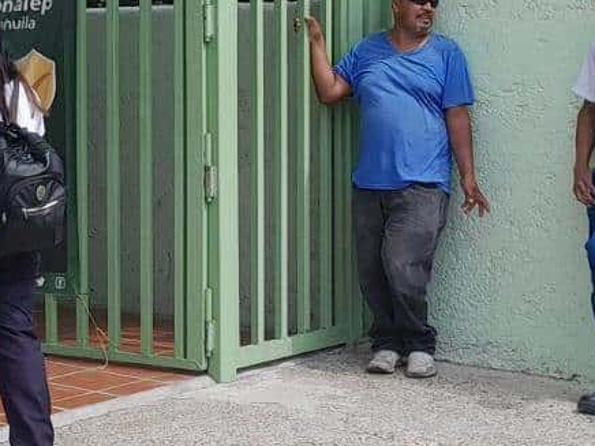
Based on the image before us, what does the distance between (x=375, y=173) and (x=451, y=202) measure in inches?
16.3

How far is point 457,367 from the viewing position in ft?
24.9

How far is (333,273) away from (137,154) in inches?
46.4

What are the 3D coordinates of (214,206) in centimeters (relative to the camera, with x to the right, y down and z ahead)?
(-33, -7, 712)

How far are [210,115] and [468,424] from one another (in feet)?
5.22

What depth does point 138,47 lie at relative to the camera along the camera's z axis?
301 inches

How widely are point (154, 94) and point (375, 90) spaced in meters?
1.57

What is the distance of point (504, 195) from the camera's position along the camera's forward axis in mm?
7351

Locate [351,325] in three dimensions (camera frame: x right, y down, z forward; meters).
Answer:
(0.23, 0.45, 7.91)

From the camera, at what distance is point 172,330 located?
8.02m

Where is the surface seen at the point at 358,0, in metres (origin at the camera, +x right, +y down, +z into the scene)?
(0.25, -0.94, 7.60)

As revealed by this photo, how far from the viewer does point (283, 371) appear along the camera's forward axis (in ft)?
24.4

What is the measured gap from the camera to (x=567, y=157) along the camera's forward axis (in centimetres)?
713

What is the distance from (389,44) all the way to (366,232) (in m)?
0.79

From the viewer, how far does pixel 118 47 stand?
25.8 feet

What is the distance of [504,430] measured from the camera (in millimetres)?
6490

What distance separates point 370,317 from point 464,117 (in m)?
1.15

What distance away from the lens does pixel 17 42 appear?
738 centimetres
